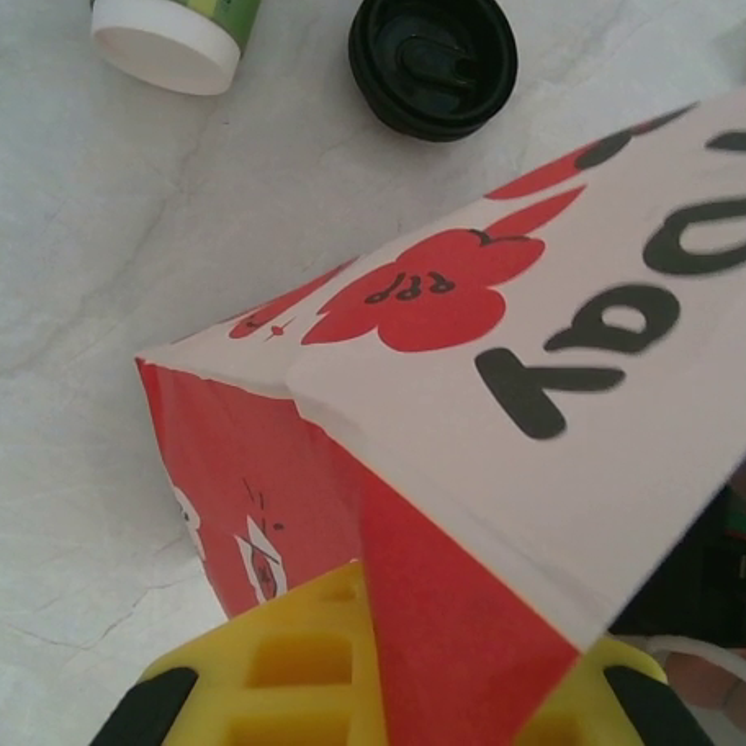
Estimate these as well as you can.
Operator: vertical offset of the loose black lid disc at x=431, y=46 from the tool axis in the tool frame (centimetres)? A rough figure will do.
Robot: 7 cm up
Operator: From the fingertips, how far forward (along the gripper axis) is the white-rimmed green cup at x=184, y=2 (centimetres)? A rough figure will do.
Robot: 23 cm
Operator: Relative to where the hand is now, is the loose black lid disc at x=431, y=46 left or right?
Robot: Right
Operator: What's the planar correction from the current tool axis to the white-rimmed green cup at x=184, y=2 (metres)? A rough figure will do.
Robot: 0.09 m left; 0.09 m up
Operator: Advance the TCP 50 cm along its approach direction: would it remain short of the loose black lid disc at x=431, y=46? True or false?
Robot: False
